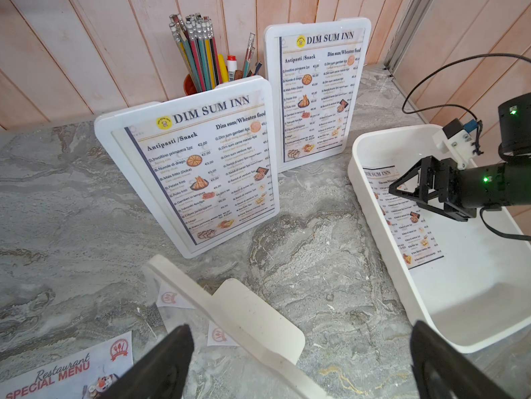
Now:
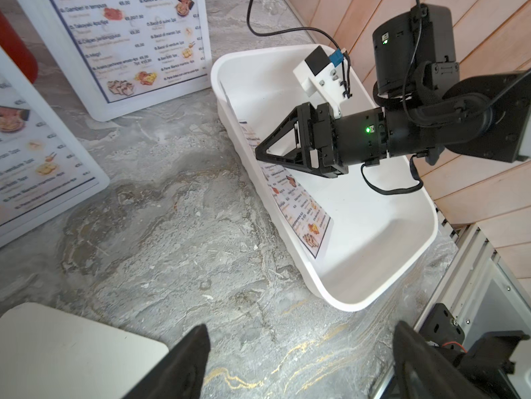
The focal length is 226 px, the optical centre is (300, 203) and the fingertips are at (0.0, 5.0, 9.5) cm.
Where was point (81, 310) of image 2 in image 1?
[256, 291]
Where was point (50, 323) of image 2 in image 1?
[243, 294]
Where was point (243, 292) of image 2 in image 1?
[356, 311]
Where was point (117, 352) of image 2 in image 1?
[276, 326]
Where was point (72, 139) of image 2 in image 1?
[276, 185]
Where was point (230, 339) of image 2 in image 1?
[345, 346]
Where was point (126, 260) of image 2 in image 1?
[283, 265]
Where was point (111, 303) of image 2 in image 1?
[272, 292]
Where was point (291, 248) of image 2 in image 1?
[401, 284]
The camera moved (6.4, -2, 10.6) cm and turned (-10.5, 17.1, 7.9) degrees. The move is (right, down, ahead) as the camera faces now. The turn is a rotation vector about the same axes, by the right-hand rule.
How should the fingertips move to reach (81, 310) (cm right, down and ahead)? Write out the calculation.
Match in image 1: (256, 291)
Lens distortion: small
Corrected for the turn = (256, 291) rotated by (10.5, -17.1, -7.9) degrees = (195, 262)
Parallax in x = 195 - 81 = 114 px
Pixels from centre = 195 - 300 = -105 px
Depth = (focal length × move right - pixels from centre × move ahead) / parallax = (226 × 6.4 - (-105) × 10.6) / 114 = (1446.4 - (-1113)) / 114 = 2559.4 / 114 = 22.5 cm
Right of the camera ≈ -21.9 cm
Down from the camera ≈ 9.9 cm
From the fingertips = (right, down, depth) - fingertips = (-21.9, 9.9, 22.5) - (0.0, 5.0, 9.5) = (-21.9, 4.9, 13.0) cm
Would the fingertips close on that exact spot? no
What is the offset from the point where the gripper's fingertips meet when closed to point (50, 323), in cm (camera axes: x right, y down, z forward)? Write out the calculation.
Match in image 1: (243, 294)
Lens distortion: small
Corrected for the turn = (243, 294) rotated by (10.5, -17.1, -7.9) degrees = (181, 268)
Parallax in x = 181 - 50 = 131 px
Pixels from centre = 181 - 300 = -119 px
Depth = (focal length × move right - pixels from centre × move ahead) / parallax = (226 × 6.4 - (-119) × 10.6) / 131 = (1446.4 - (-1261.4)) / 131 = 2707.8 / 131 = 20.7 cm
Right of the camera ≈ -23.0 cm
Down from the camera ≈ 10.3 cm
From the fingertips = (right, down, depth) - fingertips = (-23.0, 10.3, 20.7) - (0.0, 5.0, 9.5) = (-23.0, 5.3, 11.2) cm
Would the fingertips close on that exact spot? no
